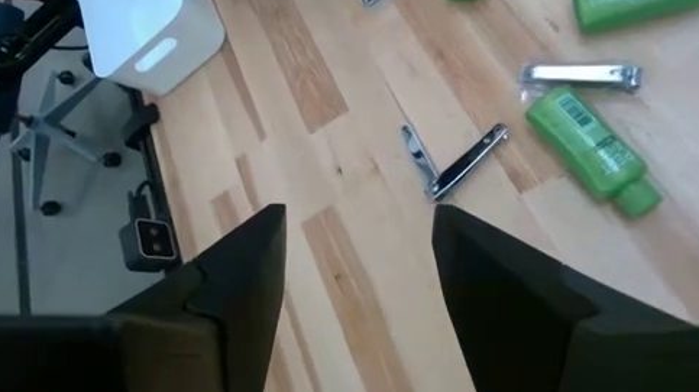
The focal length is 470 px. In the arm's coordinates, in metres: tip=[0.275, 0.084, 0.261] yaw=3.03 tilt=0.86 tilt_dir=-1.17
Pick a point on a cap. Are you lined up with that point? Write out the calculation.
Cap: at (638, 197)
Where the gripper would land if lowered vertically: (518, 289)
Error right in the image: about 0.083 m
Error up in the image: about 0.053 m
Image right, in the arm's axes = (cos(yaw), sin(yaw)) = (cos(3.03), sin(3.03)) = (-0.994, 0.111)
Image up, in the arm's axes = (-sin(yaw), cos(yaw)) = (-0.111, -0.994)
Move = error right * image right + error up * image up = 0.083 * (-0.994, 0.111) + 0.053 * (-0.111, -0.994) = (-0.088, -0.043) m
Target = tip + move = (0.275, 0.084) + (-0.088, -0.043) = (0.187, 0.041) m
Distance to move = sqrt((-0.088)^2 + (-0.043)^2) = 0.098 m
Lined up (within 0.02 m)? 0.098 >= 0.02, so no
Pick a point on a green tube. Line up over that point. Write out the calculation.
Green tube: at (602, 162)
Where the gripper would land if lowered vertically: (518, 289)
Error right in the image: about 0.066 m
Error up in the image: about 0.077 m
Image right, in the arm's axes = (cos(yaw), sin(yaw)) = (cos(3.03), sin(3.03)) = (-0.994, 0.111)
Image up, in the arm's axes = (-sin(yaw), cos(yaw)) = (-0.111, -0.994)
Move = error right * image right + error up * image up = 0.066 * (-0.994, 0.111) + 0.077 * (-0.111, -0.994) = (-0.074, -0.069) m
Target = tip + move = (0.275, 0.084) + (-0.074, -0.069) = (0.201, 0.015) m
Distance to move = sqrt((-0.074)^2 + (-0.069)^2) = 0.101 m
Lined up to begin with (within 0.02 m)? 0.101 >= 0.02, so no
